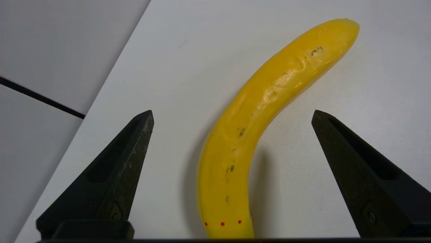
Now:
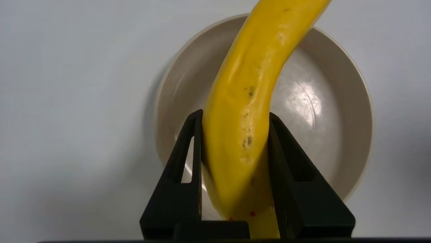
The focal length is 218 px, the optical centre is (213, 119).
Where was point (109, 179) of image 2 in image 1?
out of view
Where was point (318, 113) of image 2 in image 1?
out of view
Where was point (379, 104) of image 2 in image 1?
out of view
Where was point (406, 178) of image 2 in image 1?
out of view
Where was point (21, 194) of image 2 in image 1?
out of view
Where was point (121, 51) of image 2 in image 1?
out of view
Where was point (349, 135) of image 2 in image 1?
out of view
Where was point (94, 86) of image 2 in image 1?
out of view
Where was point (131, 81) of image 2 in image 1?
out of view
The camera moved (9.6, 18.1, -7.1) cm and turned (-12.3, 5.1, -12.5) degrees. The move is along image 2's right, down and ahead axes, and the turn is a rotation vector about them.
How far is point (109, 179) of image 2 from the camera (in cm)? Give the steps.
Match in image 1: out of view, so can't triangulate
Depth: about 23.4 cm
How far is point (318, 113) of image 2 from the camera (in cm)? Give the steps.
Match in image 1: out of view, so can't triangulate
Depth: about 23.7 cm
